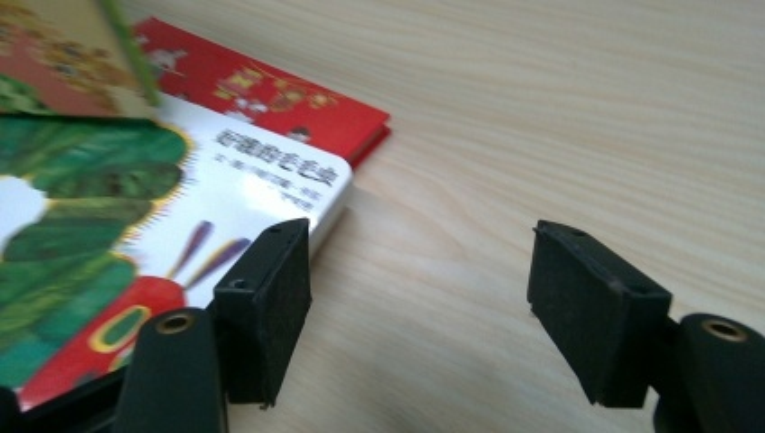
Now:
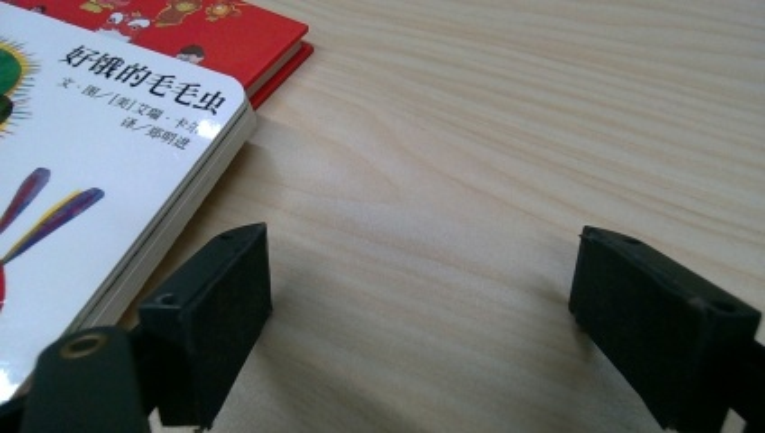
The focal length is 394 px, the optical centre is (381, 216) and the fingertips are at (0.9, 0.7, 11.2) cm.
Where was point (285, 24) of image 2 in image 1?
[371, 112]
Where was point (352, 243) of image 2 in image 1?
[428, 291]
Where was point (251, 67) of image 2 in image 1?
[346, 145]
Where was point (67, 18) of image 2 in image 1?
[202, 103]
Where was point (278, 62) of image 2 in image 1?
[365, 141]
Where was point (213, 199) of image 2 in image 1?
[320, 251]
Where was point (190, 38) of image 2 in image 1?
[298, 121]
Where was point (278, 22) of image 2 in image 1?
[366, 111]
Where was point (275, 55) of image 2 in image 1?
[363, 136]
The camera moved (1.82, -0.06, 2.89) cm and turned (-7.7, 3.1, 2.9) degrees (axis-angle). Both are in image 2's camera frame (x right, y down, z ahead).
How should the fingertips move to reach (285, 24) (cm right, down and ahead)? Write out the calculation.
Match in image 1: (371, 112)
Lens distortion: small
With the camera's turn undone = (371, 112) rotated by (7.7, -3.1, -2.9) degrees = (342, 54)
Shift in x = 342 - 285 = 57 px
Pixels from centre = 342 - 381 = -39 px
Depth = (focal length × move right - pixels from centre × move ahead) / shift = (394 × 1.82 - (-39) × 2.89) / 57 = (717.08 - (-112.71)) / 57 = 829.79 / 57 = 14.6 cm
Right of the camera = (x - centre x) × depth / focal length = (285 - 381) × 14.6 / 394 = -3.6 cm
Down from the camera = (y - centre y) × depth / focal length = (24 - 216) × 14.6 / 394 = -7.1 cm
From the fingertips = (right, down, depth) - fingertips = (-3.6, -7.1, 14.6) - (0.9, 0.7, 11.2) = (-4.5, -7.8, 3.4) cm
Is that point where the fingertips would close? no
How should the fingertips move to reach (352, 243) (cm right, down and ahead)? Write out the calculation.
Match in image 1: (428, 291)
Lens distortion: small
With the camera's turn undone = (428, 291) rotated by (7.7, -3.1, -2.9) degrees = (408, 235)
Shift in x = 408 - 352 = 56 px
Pixels from centre = 408 - 381 = 27 px
Depth = (focal length × move right - pixels from centre × move ahead) / shift = (394 × 1.82 - 27 × 2.89) / 56 = (717.08 - 78.03) / 56 = 639.05 / 56 = 11.4 cm
Right of the camera = (x - centre x) × depth / focal length = (352 - 381) × 11.4 / 394 = -0.8 cm
Down from the camera = (y - centre y) × depth / focal length = (243 - 216) × 11.4 / 394 = 0.8 cm
From the fingertips = (right, down, depth) - fingertips = (-0.8, 0.8, 11.4) - (0.9, 0.7, 11.2) = (-1.7, 0.1, 0.2) cm
Is that point where the fingertips would close? yes
